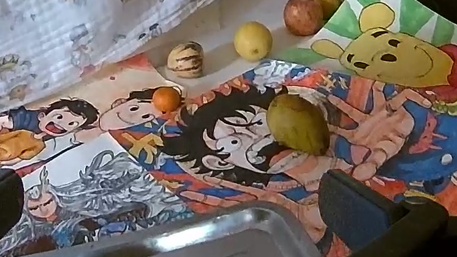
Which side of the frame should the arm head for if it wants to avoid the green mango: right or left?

Left.

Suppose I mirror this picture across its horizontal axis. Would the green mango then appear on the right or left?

Right.

